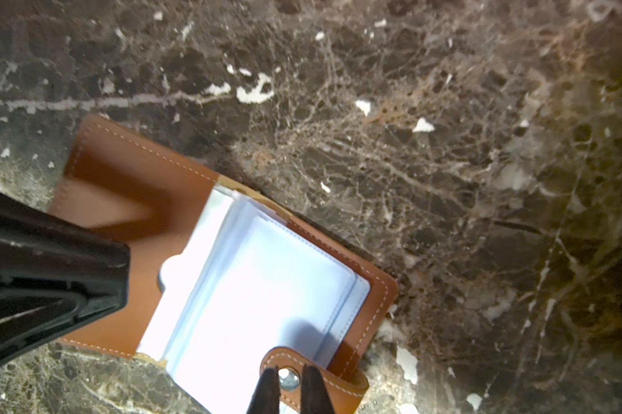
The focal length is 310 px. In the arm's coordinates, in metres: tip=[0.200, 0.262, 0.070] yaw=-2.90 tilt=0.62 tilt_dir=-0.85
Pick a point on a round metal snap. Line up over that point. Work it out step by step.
Round metal snap: pixel (289, 379)
Where the gripper would land: (318, 332)
Offset right in the picture ≈ -0.008 m
Offset up in the picture ≈ -0.012 m
Picture right, in the arm's axes = (cos(yaw), sin(yaw)) = (cos(-2.90), sin(-2.90)) = (-0.971, -0.239)
Picture up, in the arm's axes = (-sin(yaw), cos(yaw)) = (0.239, -0.971)
Move = offset right × picture right + offset up × picture up = -0.008 × (-0.971, -0.239) + (-0.012) × (0.239, -0.971) = (0.005, 0.014) m
Target = tip + move = (0.200, 0.262) + (0.005, 0.014) = (0.205, 0.276) m
Length of the move = √(0.005² + 0.014²) = 0.015 m
Lined up to begin with (within 0.02 m)? 0.015 < 0.02, so yes
